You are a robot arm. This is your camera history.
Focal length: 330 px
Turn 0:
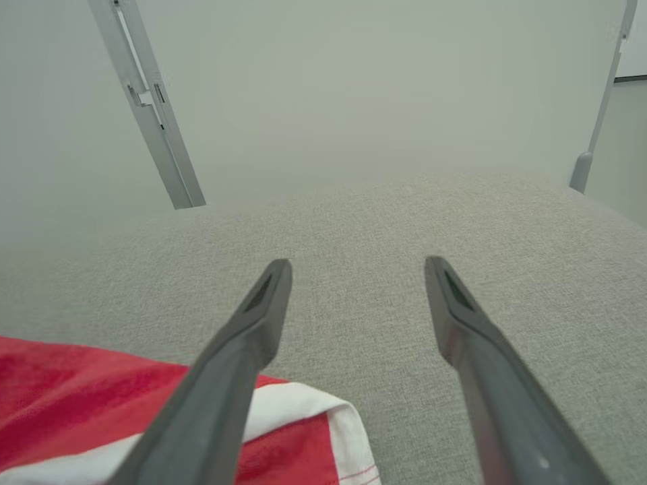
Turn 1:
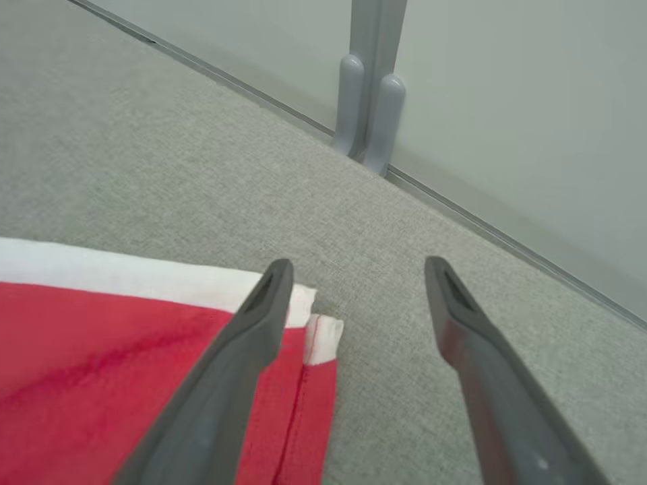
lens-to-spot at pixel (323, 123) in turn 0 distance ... 28.2 in
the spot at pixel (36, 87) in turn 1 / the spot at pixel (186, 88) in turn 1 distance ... 4.5 in
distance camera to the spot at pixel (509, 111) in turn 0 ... 28.9 in
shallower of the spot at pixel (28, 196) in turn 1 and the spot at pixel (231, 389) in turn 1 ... the spot at pixel (231, 389) in turn 1
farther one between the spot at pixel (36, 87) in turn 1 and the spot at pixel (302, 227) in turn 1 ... the spot at pixel (36, 87) in turn 1
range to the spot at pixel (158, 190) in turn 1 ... 8.2 in
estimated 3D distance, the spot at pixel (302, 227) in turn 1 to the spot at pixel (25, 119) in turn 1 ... 8.2 in
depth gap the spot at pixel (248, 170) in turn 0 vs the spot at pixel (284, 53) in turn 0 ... 4.6 in
